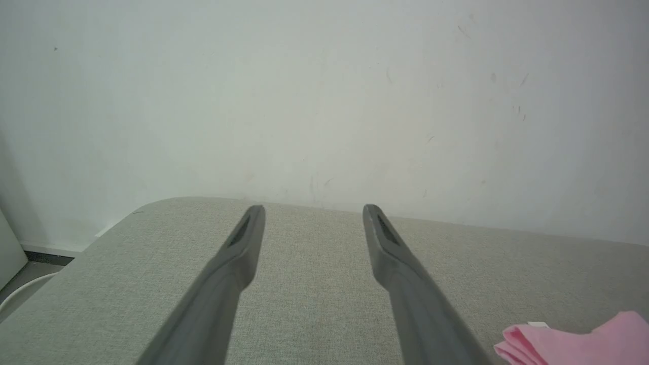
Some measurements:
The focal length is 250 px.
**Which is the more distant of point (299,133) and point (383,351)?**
point (299,133)

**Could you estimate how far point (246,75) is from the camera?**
roughly 47.4 cm

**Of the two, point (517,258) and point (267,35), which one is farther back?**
point (267,35)

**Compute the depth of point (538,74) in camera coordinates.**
roughly 46.1 cm

